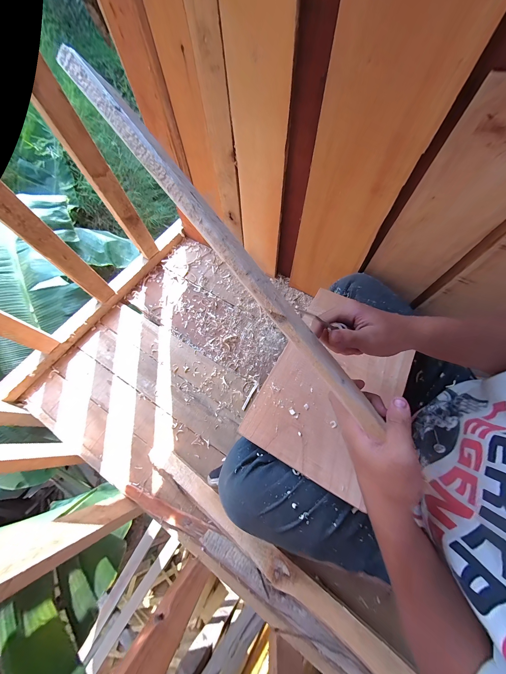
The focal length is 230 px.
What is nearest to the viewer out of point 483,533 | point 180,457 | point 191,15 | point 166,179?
point 166,179

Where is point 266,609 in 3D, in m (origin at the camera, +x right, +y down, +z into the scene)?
(0.026, 0.522, 0.432)

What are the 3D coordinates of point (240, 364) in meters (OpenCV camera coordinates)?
(-0.036, 0.078, 0.640)

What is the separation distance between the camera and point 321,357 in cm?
21.4

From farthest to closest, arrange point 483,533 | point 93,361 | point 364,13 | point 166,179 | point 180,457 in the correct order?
1. point 93,361
2. point 180,457
3. point 364,13
4. point 483,533
5. point 166,179

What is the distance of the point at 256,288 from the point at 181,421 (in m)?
0.498

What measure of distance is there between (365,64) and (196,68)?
0.951ft

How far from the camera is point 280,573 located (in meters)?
0.418

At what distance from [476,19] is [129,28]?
52.7cm

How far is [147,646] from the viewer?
0.274m

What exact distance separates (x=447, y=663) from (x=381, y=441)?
0.651ft

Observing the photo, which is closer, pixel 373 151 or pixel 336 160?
pixel 373 151

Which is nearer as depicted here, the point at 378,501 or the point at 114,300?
the point at 378,501

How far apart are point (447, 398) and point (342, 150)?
444mm

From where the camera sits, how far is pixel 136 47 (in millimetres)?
417

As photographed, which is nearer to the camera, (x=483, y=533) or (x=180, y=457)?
(x=483, y=533)

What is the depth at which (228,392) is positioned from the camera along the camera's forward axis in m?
0.608

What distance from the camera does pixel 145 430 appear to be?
1.911ft

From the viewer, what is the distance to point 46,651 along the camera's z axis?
0.451m

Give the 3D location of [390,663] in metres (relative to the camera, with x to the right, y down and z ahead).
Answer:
(0.216, 0.515, 0.356)

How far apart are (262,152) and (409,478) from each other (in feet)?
1.833

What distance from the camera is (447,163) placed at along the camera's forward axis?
0.309m

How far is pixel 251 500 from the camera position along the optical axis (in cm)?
32.0
